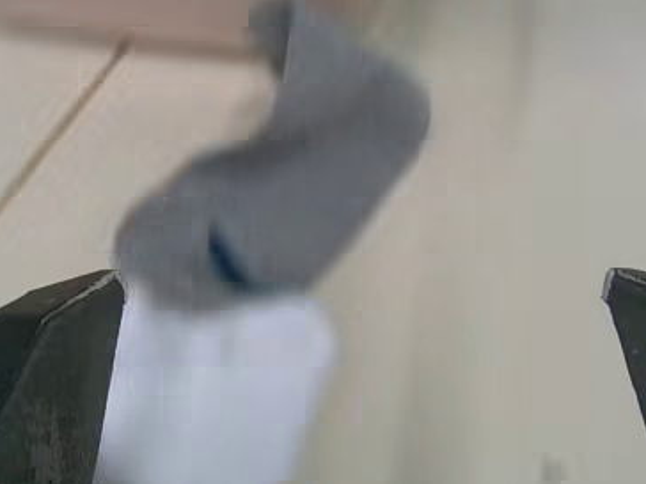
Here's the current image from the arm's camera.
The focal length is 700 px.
1. What's the depth to the surface at (625, 293)? Reply in plain English.
I'd say 9.6 centimetres.
2. how far apart the surface at (68, 284) and the surface at (231, 396)
Reply in plain English.
About 12.1 centimetres.
3. quick check: the surface at (68, 284) or the surface at (41, 217) closer to cam? Reply in plain English.
Closer: the surface at (68, 284)
4. Is it the surface at (23, 194) or the surface at (231, 396) that's farther from the camera? Reply in plain English.
I think the surface at (23, 194).
5. For this image, determine the depth of the surface at (533, 162). Reply in plain English.
About 28.7 centimetres from the camera.
6. Depth estimate for the surface at (192, 208), please. Reply in plain English.
Close to 26.1 centimetres.
